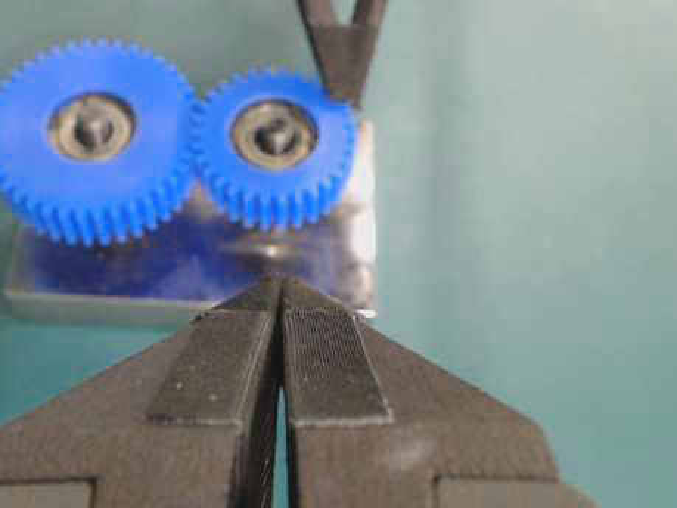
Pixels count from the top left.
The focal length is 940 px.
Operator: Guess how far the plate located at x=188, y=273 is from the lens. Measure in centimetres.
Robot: Around 37.0 cm
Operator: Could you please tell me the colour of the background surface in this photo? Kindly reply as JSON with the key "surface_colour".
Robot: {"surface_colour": "teal green"}
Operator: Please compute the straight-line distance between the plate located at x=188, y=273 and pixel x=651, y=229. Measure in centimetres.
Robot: Around 20.8 cm
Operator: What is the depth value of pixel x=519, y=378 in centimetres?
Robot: Around 38.4 cm
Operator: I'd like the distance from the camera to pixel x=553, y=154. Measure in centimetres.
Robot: Around 44.2 cm
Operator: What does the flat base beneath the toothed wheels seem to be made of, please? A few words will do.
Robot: Shiny, polished metal
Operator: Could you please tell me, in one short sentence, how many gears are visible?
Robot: There are two gears visible.
